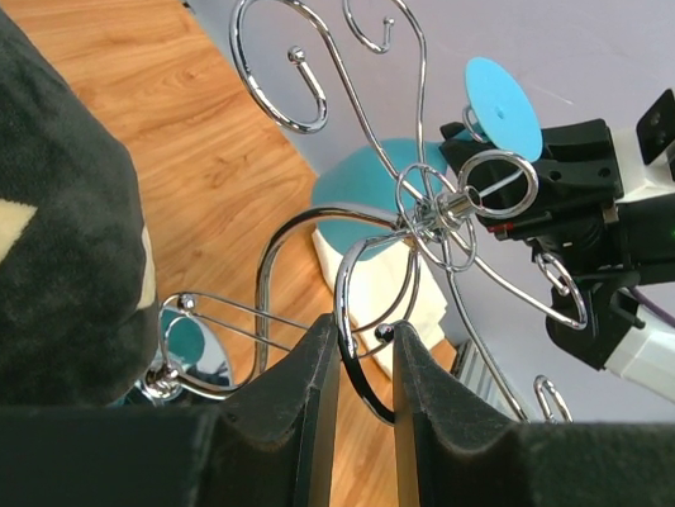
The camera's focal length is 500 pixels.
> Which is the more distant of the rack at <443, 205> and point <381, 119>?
point <381, 119>
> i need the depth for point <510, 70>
Around 0.621 meters.
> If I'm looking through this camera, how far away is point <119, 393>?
Roughly 0.287 meters from the viewpoint.
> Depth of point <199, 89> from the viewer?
The camera is 0.647 meters from point <199, 89>.
